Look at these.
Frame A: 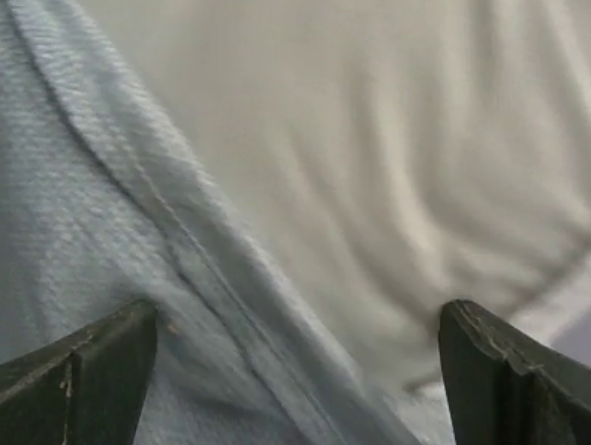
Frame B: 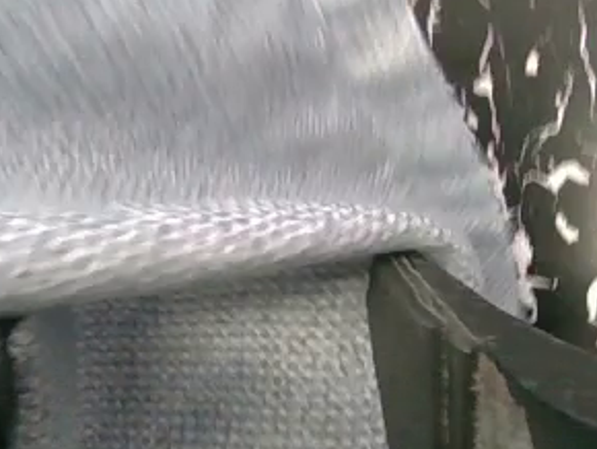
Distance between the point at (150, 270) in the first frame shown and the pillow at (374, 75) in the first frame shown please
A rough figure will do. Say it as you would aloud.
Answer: Seven centimetres.
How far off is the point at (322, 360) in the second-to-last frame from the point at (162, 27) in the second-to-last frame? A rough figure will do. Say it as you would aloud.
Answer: Nine centimetres.
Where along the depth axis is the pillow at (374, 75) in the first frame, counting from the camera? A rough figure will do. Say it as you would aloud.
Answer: Twelve centimetres.
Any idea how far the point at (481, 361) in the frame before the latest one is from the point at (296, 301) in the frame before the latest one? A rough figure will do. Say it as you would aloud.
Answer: Five centimetres.
